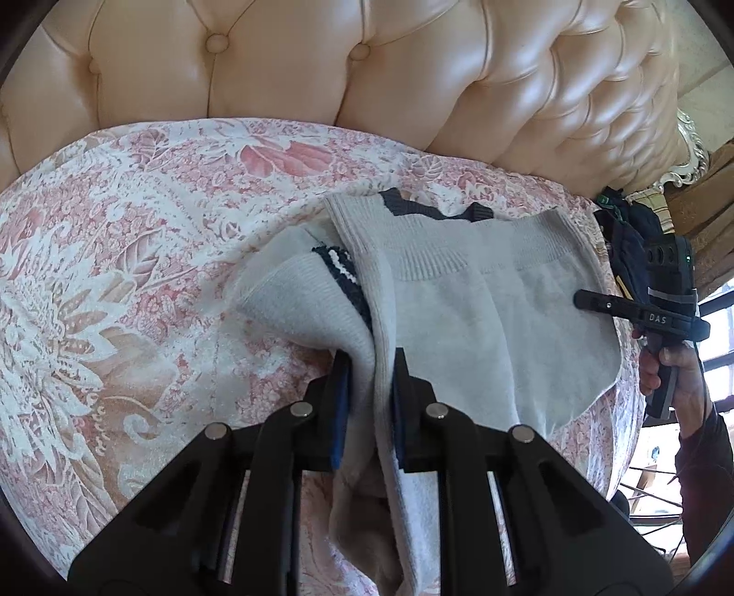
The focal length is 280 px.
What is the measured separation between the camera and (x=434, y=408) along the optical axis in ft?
0.262

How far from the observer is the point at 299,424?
0.073 meters

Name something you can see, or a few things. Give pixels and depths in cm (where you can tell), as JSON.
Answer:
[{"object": "sweater", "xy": [482, 312], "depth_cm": 16.7}, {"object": "tufted headboard", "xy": [321, 59]}, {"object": "bedspread", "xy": [137, 256]}]

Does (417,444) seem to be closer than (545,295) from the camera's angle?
Yes

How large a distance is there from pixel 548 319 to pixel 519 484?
19.8 cm

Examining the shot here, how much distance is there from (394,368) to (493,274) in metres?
0.132

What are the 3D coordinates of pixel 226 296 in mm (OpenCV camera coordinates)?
(-80, 1, 147)

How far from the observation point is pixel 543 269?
0.231 meters

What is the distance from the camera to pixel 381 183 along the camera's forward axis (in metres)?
0.258

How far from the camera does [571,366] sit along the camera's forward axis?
0.199 metres

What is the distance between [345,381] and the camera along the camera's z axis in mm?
103

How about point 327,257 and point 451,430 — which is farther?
point 327,257

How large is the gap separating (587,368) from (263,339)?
269mm

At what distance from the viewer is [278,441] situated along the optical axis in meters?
0.065

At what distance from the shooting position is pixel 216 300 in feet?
0.472

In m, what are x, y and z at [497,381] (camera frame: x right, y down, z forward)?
(0.076, 0.051, 0.151)

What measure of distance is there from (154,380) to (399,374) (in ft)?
0.399
